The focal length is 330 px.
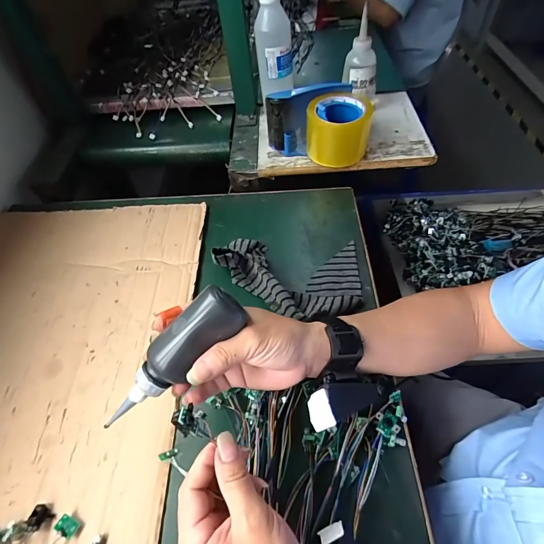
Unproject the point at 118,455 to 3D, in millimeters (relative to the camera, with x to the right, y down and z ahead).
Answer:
(-158, 188, 342)

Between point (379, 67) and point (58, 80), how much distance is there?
2.828ft

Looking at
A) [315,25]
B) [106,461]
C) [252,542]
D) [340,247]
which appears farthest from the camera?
[315,25]

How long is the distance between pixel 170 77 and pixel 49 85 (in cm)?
23.0

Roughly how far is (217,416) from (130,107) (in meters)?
0.64

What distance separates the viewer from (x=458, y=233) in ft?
2.23

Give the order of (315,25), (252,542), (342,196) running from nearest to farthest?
1. (252,542)
2. (342,196)
3. (315,25)

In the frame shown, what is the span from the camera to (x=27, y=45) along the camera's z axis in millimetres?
582

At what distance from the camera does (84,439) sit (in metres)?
0.35

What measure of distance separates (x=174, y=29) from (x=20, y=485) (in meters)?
0.99

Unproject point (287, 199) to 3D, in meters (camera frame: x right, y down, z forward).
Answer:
(0.025, -0.122, 0.560)

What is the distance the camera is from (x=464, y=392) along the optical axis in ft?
1.55

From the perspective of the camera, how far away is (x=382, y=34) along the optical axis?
951mm

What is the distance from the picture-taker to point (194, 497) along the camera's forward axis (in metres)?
0.24

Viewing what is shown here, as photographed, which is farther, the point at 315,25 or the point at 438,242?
the point at 315,25

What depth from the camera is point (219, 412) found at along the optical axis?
36.2 cm

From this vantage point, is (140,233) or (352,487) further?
(140,233)

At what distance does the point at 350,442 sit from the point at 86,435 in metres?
0.28

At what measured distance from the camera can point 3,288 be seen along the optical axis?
1.554 feet

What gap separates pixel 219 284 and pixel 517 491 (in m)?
0.37

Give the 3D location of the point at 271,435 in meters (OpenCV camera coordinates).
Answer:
(0.000, 0.164, 0.335)

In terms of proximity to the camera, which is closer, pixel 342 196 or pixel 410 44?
pixel 342 196

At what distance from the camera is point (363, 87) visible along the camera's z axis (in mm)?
623
